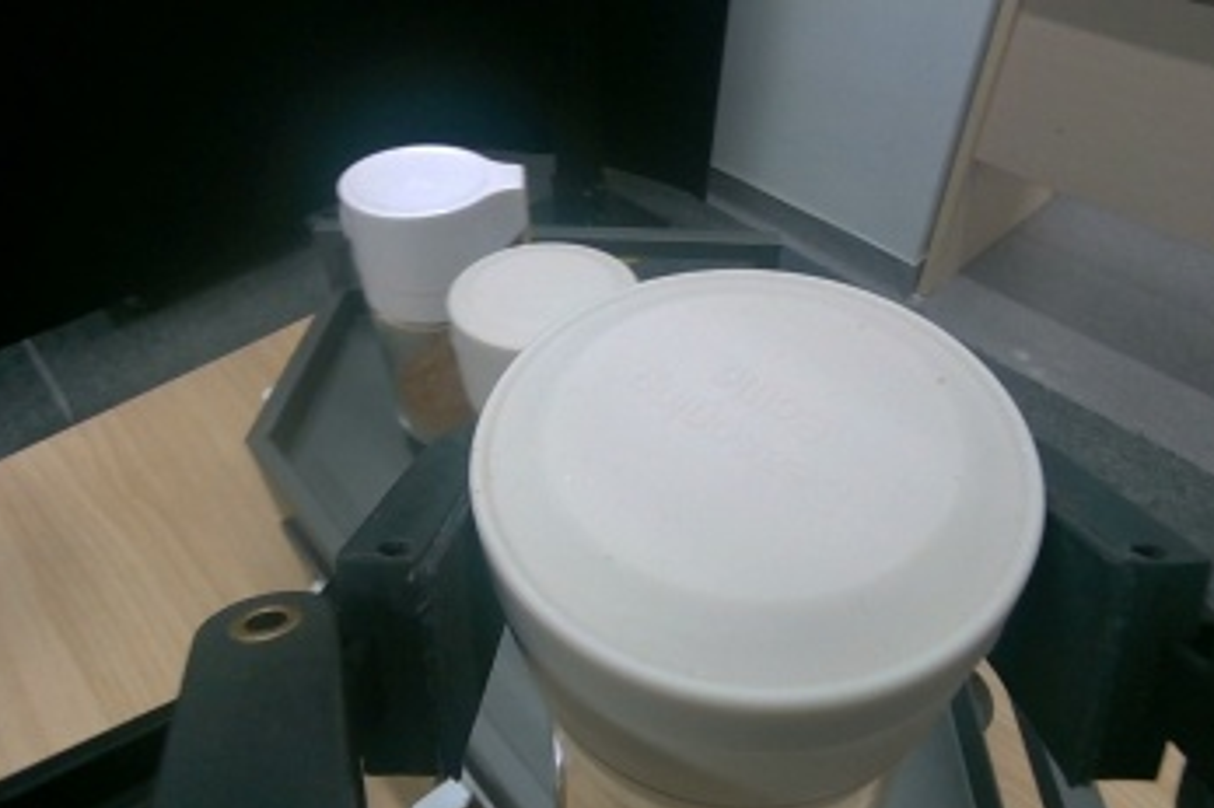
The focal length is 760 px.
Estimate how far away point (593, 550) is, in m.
0.069
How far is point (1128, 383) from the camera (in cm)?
173.0
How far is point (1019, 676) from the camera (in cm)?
8.6
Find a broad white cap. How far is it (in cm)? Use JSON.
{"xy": [760, 473], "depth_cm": 7.5}
